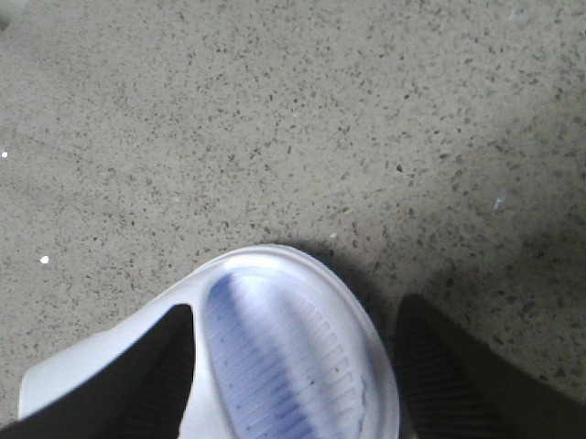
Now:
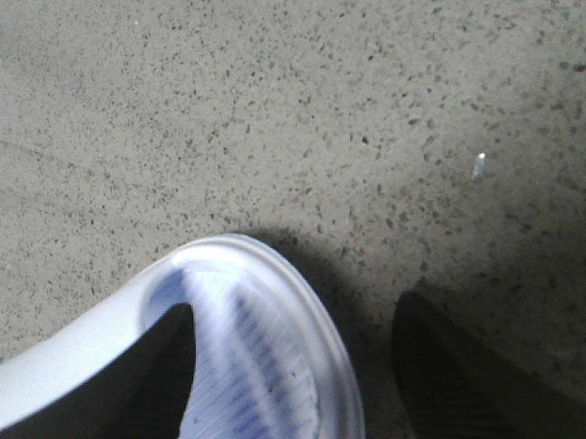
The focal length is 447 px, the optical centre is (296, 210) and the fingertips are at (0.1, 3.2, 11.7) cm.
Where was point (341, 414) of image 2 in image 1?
[382, 404]
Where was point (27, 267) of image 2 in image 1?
[63, 261]
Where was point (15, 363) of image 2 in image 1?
[81, 349]
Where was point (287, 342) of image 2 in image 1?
[332, 341]
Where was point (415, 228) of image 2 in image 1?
[442, 248]
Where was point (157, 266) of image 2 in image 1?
[208, 269]
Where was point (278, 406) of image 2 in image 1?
[320, 396]
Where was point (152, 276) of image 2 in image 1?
[207, 278]
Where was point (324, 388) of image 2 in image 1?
[368, 381]
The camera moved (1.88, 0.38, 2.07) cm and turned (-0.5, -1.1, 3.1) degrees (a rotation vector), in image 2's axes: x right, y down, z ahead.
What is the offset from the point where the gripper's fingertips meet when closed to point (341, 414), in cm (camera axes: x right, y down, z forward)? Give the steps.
In image 1: (382, 404)
Lens distortion: small
With the camera's turn undone = (382, 404) rotated by (0.5, 1.1, -3.1) degrees = (401, 395)
Disparity in x = 401 - 341 = 60 px
Pixels from centre = 401 - 296 = 105 px
Depth = (focal length * move right - pixels from centre * move ahead) / disparity = (447 * 1.88 - 105 * 2.07) / 60 = (840.36 - 217.35) / 60 = 623.01 / 60 = 10.4 cm
Right of the camera = (x - centre x) * depth / focal length = (341 - 296) * 10.4 / 447 = 1.0 cm
Down from the camera = (y - centre y) * depth / focal length = (414 - 210) * 10.4 / 447 = 4.7 cm
Offset = (right, down, depth) - fingertips = (1.0, 4.7, 10.4) - (0.1, 3.2, 11.7) = (0.9, 1.5, -1.3) cm
Between the fingers? maybe
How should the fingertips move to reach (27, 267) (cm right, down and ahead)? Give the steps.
In image 1: (63, 261)
Lens distortion: small
With the camera's turn undone = (63, 261) rotated by (0.5, 1.1, -3.1) degrees = (77, 269)
Disparity in x = 77 - 27 = 50 px
Pixels from centre = 77 - 296 = -219 px
Depth = (focal length * move right - pixels from centre * move ahead) / disparity = (447 * 1.88 - (-219) * 2.07) / 50 = (840.36 - (-453.33)) / 50 = 1293.69 / 50 = 25.9 cm
Right of the camera = (x - centre x) * depth / focal length = (27 - 296) * 25.9 / 447 = -15.6 cm
Down from the camera = (y - centre y) * depth / focal length = (267 - 210) * 25.9 / 447 = 3.3 cm
Offset = (right, down, depth) - fingertips = (-15.6, 3.3, 25.9) - (0.1, 3.2, 11.7) = (-15.7, 0.1, 14.2) cm
Between the fingers? no
